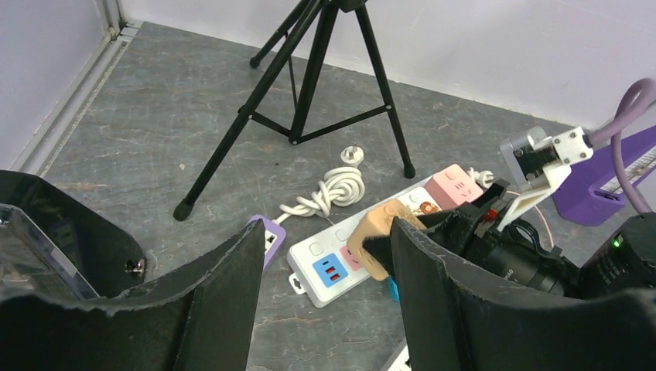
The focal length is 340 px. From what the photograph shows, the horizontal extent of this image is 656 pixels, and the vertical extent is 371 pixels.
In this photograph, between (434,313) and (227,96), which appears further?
(227,96)

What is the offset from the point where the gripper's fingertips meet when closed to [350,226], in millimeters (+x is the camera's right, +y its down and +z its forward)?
(24, 34, 301)

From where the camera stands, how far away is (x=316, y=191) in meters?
0.504

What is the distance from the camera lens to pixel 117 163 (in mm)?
441

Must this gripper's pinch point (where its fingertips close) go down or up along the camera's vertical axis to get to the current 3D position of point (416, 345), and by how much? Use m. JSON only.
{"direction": "down", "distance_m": 0.033}

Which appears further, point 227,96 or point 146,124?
point 227,96

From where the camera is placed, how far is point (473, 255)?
250 millimetres

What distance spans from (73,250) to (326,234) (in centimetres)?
26.3

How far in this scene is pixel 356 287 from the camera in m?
0.433

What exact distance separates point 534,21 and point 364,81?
0.358 metres

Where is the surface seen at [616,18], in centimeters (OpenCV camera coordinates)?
(56.6, -33.9, 66.6)

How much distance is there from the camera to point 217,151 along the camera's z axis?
0.386 meters

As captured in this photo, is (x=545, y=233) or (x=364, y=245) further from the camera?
(x=545, y=233)

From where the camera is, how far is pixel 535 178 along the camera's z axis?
232 mm

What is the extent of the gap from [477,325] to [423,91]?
74.2 centimetres

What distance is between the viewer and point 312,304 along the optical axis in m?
0.405

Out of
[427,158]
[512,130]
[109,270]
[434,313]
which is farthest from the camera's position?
[512,130]

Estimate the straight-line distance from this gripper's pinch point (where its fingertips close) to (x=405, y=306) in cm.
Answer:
4.7

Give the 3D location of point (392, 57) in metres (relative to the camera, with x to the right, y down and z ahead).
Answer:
(0.127, -0.280, 0.722)

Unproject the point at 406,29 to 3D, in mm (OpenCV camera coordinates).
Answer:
(148, -320, 676)

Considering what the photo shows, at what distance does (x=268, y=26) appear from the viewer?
66.0 centimetres

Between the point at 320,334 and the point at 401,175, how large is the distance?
0.297 m

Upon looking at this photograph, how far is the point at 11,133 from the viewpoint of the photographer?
0.435m

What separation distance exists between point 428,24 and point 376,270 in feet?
1.768

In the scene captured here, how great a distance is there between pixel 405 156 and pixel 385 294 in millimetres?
217

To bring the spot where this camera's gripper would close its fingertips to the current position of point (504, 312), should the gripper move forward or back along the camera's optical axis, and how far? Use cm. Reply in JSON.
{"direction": "back", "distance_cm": 9.5}

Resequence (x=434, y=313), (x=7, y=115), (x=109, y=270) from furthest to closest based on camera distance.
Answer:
1. (x=7, y=115)
2. (x=109, y=270)
3. (x=434, y=313)
